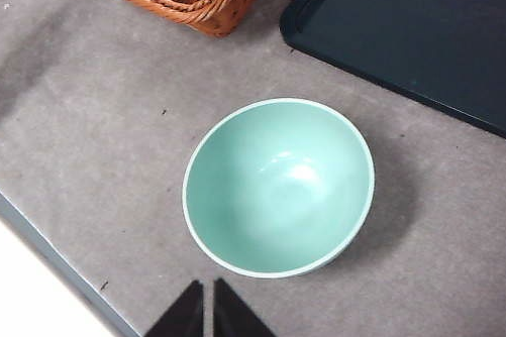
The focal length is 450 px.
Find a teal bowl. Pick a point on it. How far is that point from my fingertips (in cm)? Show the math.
Where the fingertips would meet: at (209, 294), depth ≈ 12.3 cm
Teal bowl: at (279, 187), depth ≈ 33.5 cm
Forward = object depth - fingertip depth = 33.5 - 12.3 = 21.2 cm
Right of the fingertips ≈ 5.3 cm
Down from the fingertips ≈ -2.8 cm
Distance = √(forward² + right² + down²) = √(21.2² + 5.3² + (-2.8)²) = 22.0 cm
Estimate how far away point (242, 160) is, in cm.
33.3
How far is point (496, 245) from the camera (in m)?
0.274
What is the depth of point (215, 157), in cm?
32.2
